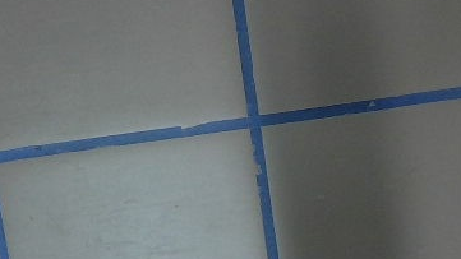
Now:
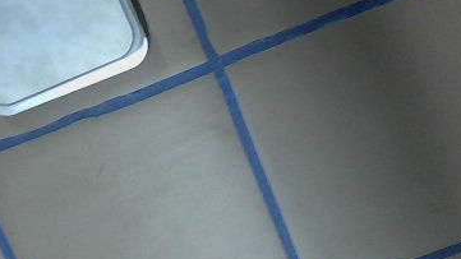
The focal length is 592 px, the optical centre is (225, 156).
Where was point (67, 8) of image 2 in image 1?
out of view
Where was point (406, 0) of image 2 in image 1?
[179, 142]
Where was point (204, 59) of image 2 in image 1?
out of view
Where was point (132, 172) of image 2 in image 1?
out of view
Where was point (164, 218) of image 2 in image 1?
out of view
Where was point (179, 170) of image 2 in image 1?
out of view
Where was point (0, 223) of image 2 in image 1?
out of view
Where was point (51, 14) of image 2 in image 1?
out of view
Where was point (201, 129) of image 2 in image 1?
out of view
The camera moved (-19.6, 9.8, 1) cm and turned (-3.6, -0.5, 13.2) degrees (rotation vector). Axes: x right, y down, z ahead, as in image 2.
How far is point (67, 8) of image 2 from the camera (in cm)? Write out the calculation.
Same point in image 1: out of view, so can't triangulate
Estimated depth ≈ 46.8 cm
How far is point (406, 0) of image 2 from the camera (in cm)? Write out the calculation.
Same point in image 1: (179, 142)
Lens distortion: small
Corrected for the turn = (179, 142) rotated by (3.6, 0.5, -13.2) degrees = (178, 115)
Parallax in x = 178 - 406 = -228 px
Pixels from centre = 178 - 225 = -47 px
Depth = (focal length · move right - pixels from centre · move ahead) / parallax = (592 · (-19.6) - (-47) · 1) / (-228) = (-11603.2 - (-47)) / (-228) = -11556.2 / (-228) = 50.7 cm
